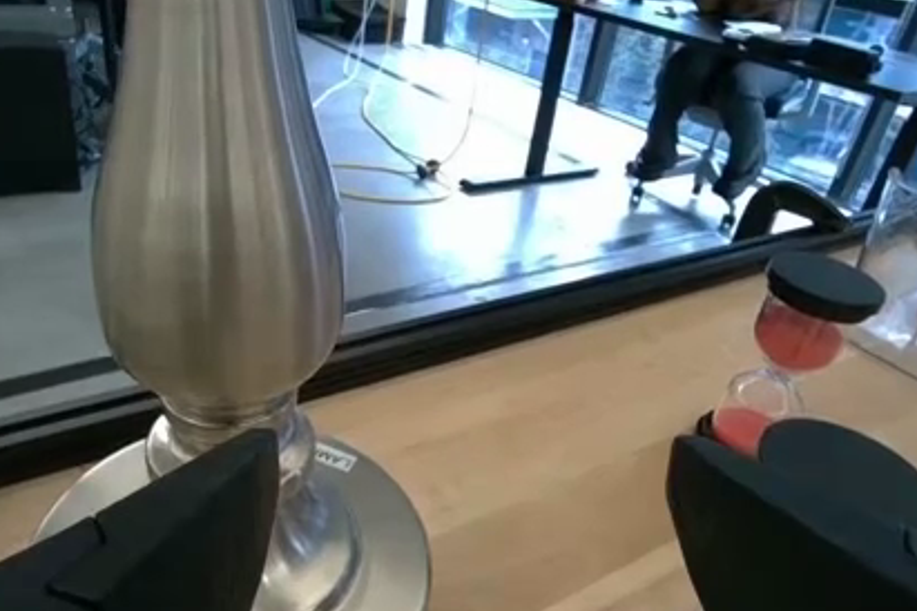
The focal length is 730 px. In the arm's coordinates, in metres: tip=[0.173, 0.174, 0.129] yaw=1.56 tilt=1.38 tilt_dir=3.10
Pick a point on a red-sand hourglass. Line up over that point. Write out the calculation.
Red-sand hourglass: at (826, 295)
Going straight down, the gripper lands: below the image
Gap right in the image: about 0.166 m
Gap up in the image: about 0.172 m
Image right, in the arm's axes = (cos(yaw), sin(yaw)) = (cos(1.56), sin(1.56)) = (0.011, 1.000)
Image up, in the arm's axes = (-sin(yaw), cos(yaw)) = (-1.000, 0.011)
Move = gap right * image right + gap up * image up = 0.166 * (0.011, 1.000) + 0.172 * (-1.000, 0.011) = (-0.170, 0.168) m
Target = tip + move = (0.173, 0.174) + (-0.170, 0.168) = (0.003, 0.342) m
Distance to move = sqrt((-0.170)^2 + 0.168^2) = 0.239 m
Lined up to begin with (within 0.02 m)? 0.239 >= 0.02, so no
